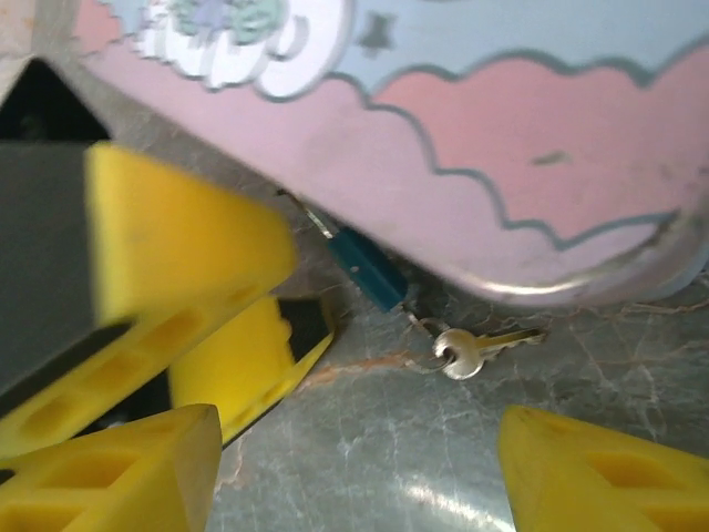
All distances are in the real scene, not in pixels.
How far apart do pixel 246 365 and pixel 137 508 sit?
0.08m

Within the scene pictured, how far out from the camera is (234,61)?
74mm

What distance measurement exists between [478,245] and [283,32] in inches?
1.85

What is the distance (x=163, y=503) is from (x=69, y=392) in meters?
0.02

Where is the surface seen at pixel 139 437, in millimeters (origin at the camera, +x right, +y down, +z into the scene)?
(-38, 31, 75)

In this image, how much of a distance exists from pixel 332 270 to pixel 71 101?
10.9cm

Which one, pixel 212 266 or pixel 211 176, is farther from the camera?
pixel 211 176

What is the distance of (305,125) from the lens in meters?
0.06

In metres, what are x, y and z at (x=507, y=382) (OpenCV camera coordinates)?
(0.039, 0.031, 0.113)

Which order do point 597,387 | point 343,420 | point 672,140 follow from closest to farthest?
point 672,140 < point 597,387 < point 343,420

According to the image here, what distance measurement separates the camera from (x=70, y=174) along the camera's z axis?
7.3 cm

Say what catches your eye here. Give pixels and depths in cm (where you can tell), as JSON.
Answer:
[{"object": "thin ring", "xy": [427, 327]}, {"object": "key", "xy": [474, 349], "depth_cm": 11.3}]

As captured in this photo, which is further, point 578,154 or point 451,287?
point 451,287

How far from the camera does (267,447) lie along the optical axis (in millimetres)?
171

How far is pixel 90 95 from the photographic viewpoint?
0.35m

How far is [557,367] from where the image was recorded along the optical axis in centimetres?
10.5

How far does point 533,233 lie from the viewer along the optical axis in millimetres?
40

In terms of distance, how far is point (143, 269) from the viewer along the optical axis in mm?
68
